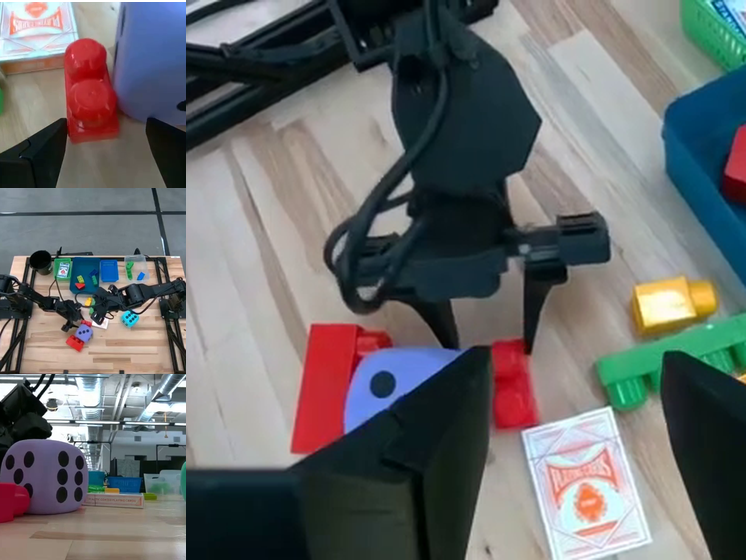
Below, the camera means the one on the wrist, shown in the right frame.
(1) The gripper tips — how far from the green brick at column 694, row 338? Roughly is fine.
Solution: 10 in
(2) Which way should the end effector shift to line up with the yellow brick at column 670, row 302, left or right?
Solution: Right
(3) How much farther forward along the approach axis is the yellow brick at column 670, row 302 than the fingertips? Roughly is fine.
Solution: 9 in
